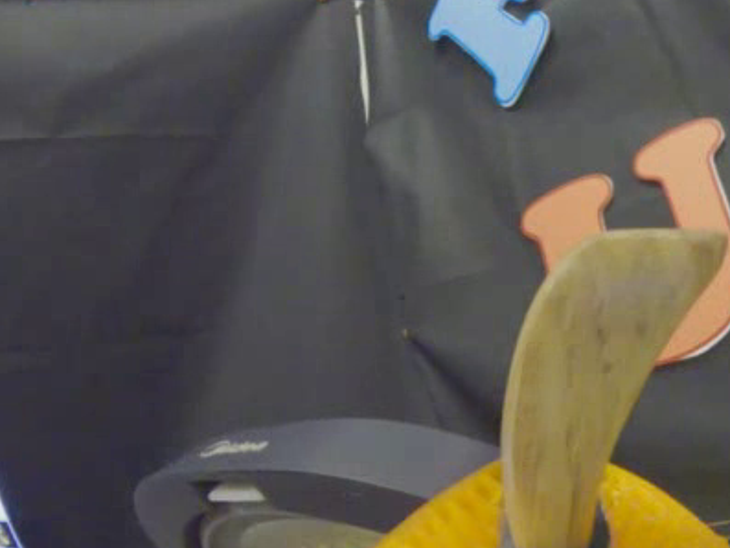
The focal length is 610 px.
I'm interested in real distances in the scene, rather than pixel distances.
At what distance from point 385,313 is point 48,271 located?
0.69 m

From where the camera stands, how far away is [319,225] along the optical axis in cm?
112.0

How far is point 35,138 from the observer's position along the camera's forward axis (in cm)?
116.1

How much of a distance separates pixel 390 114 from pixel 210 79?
15.42 inches

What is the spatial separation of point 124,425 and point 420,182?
0.75m

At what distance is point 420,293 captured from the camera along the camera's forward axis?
3.604 ft

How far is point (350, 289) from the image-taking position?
110.3cm

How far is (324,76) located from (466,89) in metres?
0.36

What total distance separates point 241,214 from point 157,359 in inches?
13.17

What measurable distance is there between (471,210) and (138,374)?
0.68 meters

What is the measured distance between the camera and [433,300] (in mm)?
1074

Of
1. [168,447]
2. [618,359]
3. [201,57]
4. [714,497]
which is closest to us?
[618,359]

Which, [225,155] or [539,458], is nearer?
[539,458]

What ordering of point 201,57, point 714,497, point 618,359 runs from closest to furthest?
point 618,359 → point 714,497 → point 201,57

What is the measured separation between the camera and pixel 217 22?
1.22m

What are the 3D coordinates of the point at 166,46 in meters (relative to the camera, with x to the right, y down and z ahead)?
(-0.463, -0.530, 1.187)

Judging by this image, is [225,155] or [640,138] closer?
[640,138]

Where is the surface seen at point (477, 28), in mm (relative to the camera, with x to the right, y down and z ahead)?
(176, -486, 966)

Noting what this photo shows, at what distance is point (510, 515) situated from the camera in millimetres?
99

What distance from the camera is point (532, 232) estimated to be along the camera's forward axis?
35.39 inches

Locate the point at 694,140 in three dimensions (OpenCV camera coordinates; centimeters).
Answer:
(39.8, -18.8, 64.7)

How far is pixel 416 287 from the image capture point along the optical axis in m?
1.11

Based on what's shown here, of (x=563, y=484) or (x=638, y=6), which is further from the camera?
(x=638, y=6)
